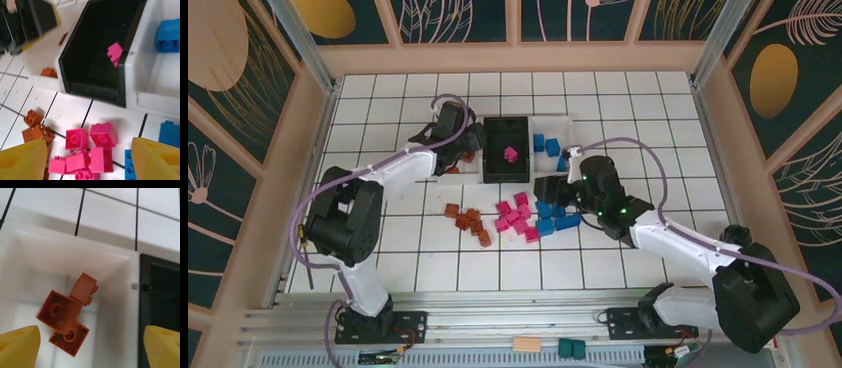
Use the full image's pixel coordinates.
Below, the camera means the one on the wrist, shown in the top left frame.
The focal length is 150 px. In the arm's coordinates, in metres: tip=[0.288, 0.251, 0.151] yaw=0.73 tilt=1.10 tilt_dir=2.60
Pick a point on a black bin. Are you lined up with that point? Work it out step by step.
Black bin: at (92, 91)
Where the gripper would land, going straight down: (140, 165)
Gap right in the image ≈ -0.045 m
Gap up in the image ≈ 0.106 m
Image right, in the arm's axes = (cos(yaw), sin(yaw)) = (cos(0.73), sin(0.73)) = (0.745, 0.667)
Image up, in the arm's axes = (-sin(yaw), cos(yaw)) = (-0.667, 0.745)
Move = gap right · image right + gap up · image up = -0.045 · (0.745, 0.667) + 0.106 · (-0.667, 0.745) = (-0.104, 0.049) m
Goal = tip + move = (0.288, 0.251) + (-0.104, 0.049) = (0.184, 0.300) m
Distance to move = √((-0.104)² + 0.049²) = 0.115 m
Lined up (within 0.02 m)? 0.115 ≥ 0.02, so no
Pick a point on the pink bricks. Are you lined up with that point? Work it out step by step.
Pink bricks: at (97, 160)
Where the gripper would land, going straight down: (140, 165)
Gap right in the image ≈ -0.048 m
Gap up in the image ≈ 0.006 m
Image right, in the arm's axes = (cos(yaw), sin(yaw)) = (cos(0.73), sin(0.73)) = (0.745, 0.667)
Image up, in the arm's axes = (-sin(yaw), cos(yaw)) = (-0.667, 0.745)
Move = gap right · image right + gap up · image up = -0.048 · (0.745, 0.667) + 0.006 · (-0.667, 0.745) = (-0.040, -0.028) m
Goal = tip + move = (0.288, 0.251) + (-0.040, -0.028) = (0.248, 0.223) m
Distance to move = √((-0.040)² + (-0.028)²) = 0.049 m
Lined up (within 0.02 m)? 0.049 ≥ 0.02, so no
